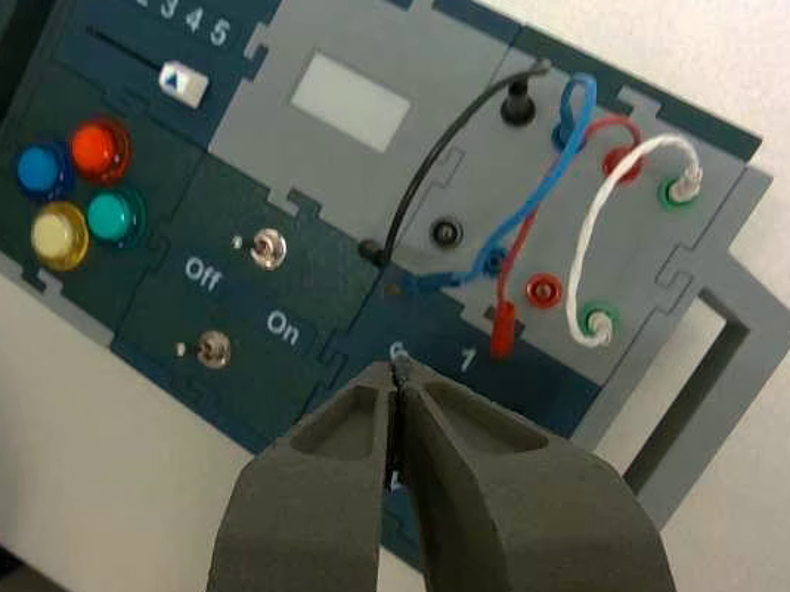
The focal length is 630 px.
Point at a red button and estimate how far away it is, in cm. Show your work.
Location: (101, 138)
Endpoints: (101, 120), (101, 183)
Span in pixels = 183 - 120 = 63 px
Actual span ≈ 3.0 cm
Depth = focal length * actual span / span in pixels = 630 * 3.0 / 63 = 30.0 cm
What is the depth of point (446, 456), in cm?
9.3
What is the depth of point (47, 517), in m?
0.422
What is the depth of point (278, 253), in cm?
27.9
